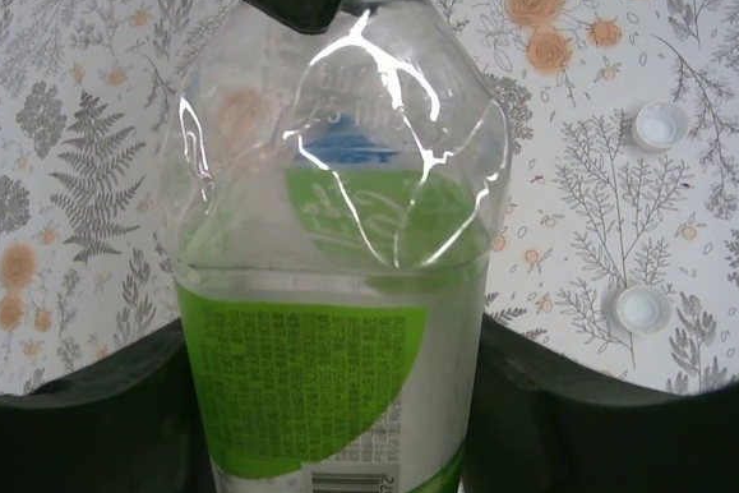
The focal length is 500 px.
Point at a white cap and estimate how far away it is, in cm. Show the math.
Location: (663, 121)
Opposite edges: (661, 102), (661, 151)
Size in pixels = 151 − 102 = 49 px
Actual size ≈ 3.2 cm
Depth = focal length × actual size / size in pixels = 500 × 3.2 / 49 = 32.7 cm
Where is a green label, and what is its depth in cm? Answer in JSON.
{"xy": [294, 379], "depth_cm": 7.6}
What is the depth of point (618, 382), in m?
0.08
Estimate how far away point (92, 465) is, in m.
0.06
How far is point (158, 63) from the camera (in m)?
0.44
